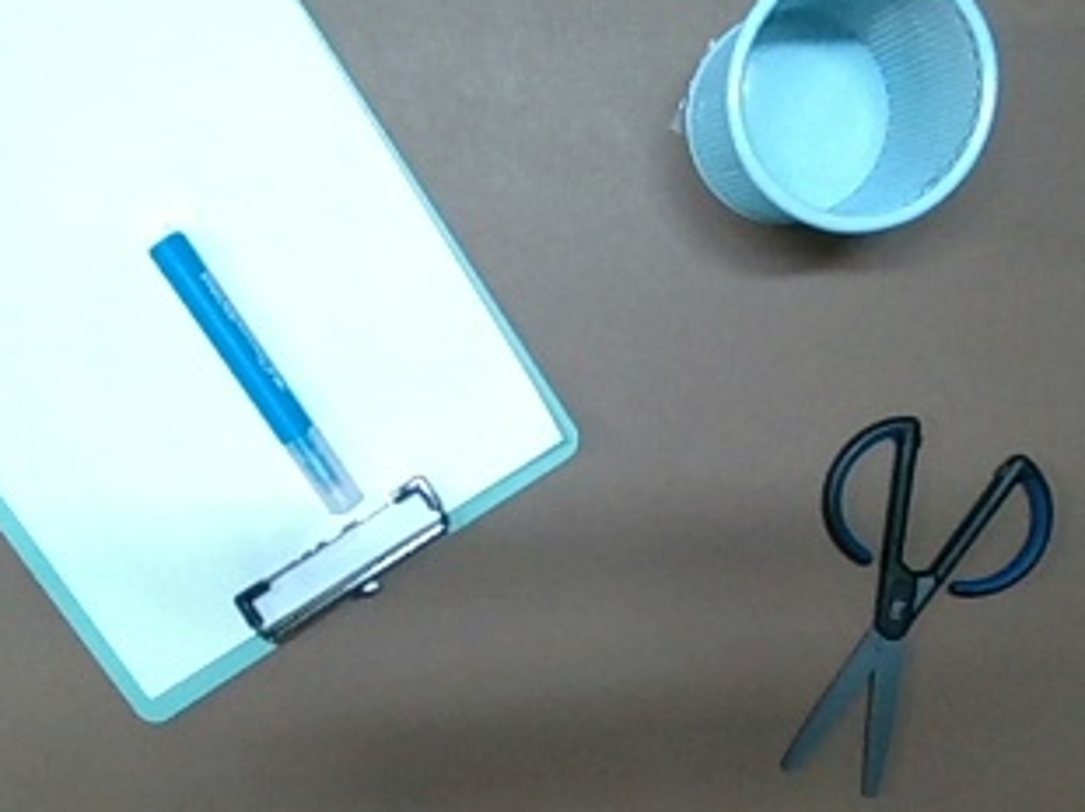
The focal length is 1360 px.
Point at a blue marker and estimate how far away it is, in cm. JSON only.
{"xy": [183, 264], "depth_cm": 53.1}
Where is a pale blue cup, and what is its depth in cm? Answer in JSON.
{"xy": [841, 106], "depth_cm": 52.9}
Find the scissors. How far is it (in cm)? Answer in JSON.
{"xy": [904, 589], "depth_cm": 57.3}
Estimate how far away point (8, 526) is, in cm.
56.3
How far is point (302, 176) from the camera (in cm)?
53.5
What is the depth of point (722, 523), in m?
0.569
